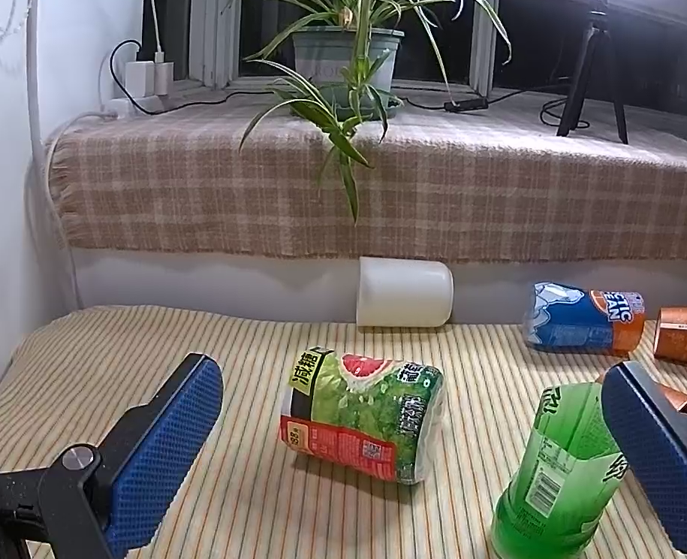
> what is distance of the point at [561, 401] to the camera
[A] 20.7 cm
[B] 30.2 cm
[A]
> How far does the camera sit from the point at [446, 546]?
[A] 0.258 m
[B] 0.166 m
[A]
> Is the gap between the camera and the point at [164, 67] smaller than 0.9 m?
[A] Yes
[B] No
[A]
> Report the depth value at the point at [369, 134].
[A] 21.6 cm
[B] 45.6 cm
[B]
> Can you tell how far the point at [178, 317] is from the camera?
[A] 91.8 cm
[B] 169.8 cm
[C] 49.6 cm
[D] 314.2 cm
[C]
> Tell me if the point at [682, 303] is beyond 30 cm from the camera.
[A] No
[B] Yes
[B]
